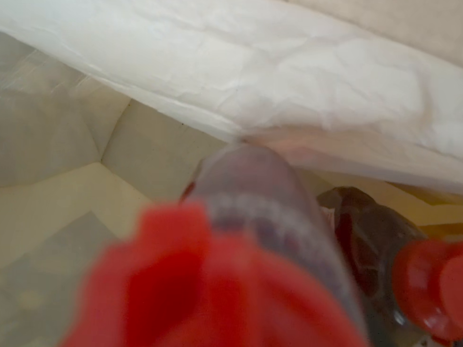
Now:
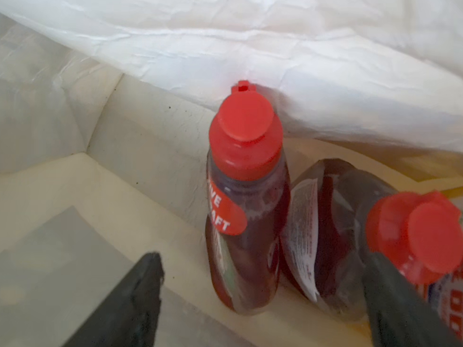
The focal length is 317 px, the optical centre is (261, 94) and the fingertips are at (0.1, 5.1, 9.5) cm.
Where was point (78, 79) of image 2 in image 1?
[93, 92]
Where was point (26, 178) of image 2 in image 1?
[43, 187]
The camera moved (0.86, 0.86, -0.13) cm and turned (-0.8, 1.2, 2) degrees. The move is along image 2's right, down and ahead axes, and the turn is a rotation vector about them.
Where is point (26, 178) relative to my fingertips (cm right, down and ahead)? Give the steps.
In image 1: (43, 187)
Lens distortion: small
Without the rotation = (43, 187) rotated by (0.8, -1.2, -2) degrees = (37, 191)
Parallax in y = 191 - 178 = 13 px
Pixels from centre = 191 - 94 = 97 px
Depth = (focal length * move down - pixels from centre * move ahead) / parallax = (317 * 0.86 - 97 * (-0.13)) / 13 = (272.62 - (-12.61)) / 13 = 285.23 / 13 = 21.9 cm
Right of the camera ~ -16.2 cm
Down from the camera ~ 5.5 cm
Offset = (right, down, depth) - fingertips = (-16.2, 5.5, 21.9) - (0.1, 5.1, 9.5) = (-16.3, 0.4, 12.4) cm
Is that point where the fingertips would close? no
